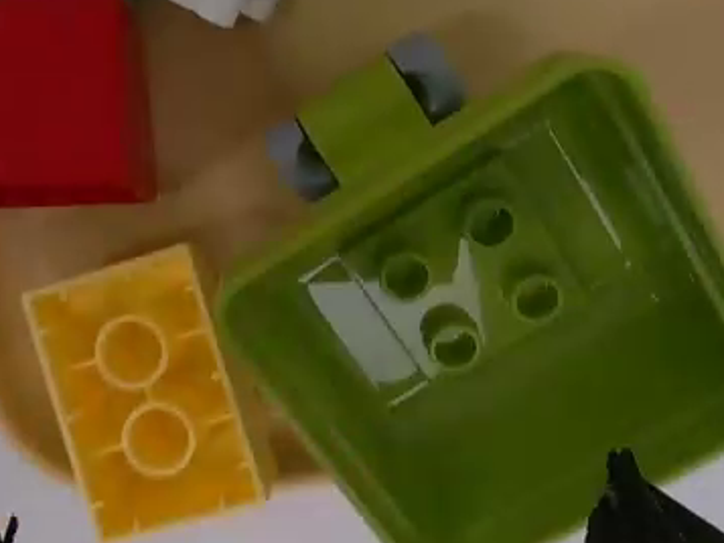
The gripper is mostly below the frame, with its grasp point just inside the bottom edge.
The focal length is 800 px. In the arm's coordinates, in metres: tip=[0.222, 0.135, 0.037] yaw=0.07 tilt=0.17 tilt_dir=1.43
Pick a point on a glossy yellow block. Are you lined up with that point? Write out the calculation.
Glossy yellow block: at (165, 452)
Where the gripper would land: (278, 370)
Error right in the picture ≈ -0.020 m
Error up in the picture ≈ -0.016 m
Picture right, in the arm's axes = (cos(yaw), sin(yaw)) = (cos(0.07), sin(0.07)) = (0.998, 0.070)
Picture up, in the arm's axes = (-sin(yaw), cos(yaw)) = (-0.070, 0.998)
Move = error right * picture right + error up * picture up = -0.020 * (0.998, 0.070) + (-0.016) * (-0.070, 0.998) = (-0.019, -0.017) m
Target = tip + move = (0.222, 0.135) + (-0.019, -0.017) = (0.203, 0.118) m
Length of the move = sqrt((-0.019)^2 + (-0.017)^2) = 0.025 m
Lined up (within 0.02 m)? 0.025 >= 0.02, so no
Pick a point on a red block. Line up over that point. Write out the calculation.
Red block: at (29, 112)
Where the gripper would land: (278, 370)
Error right in the picture ≈ -0.037 m
Error up in the picture ≈ 0.044 m
Picture right, in the arm's axes = (cos(yaw), sin(yaw)) = (cos(0.07), sin(0.07)) = (0.998, 0.070)
Picture up, in the arm's axes = (-sin(yaw), cos(yaw)) = (-0.070, 0.998)
Move = error right * picture right + error up * picture up = -0.037 * (0.998, 0.070) + 0.044 * (-0.070, 0.998) = (-0.040, 0.041) m
Target = tip + move = (0.222, 0.135) + (-0.040, 0.041) = (0.182, 0.176) m
Length of the move = sqrt((-0.040)^2 + 0.041^2) = 0.057 m
Already lined up (within 0.02 m)? 0.057 >= 0.02, so no
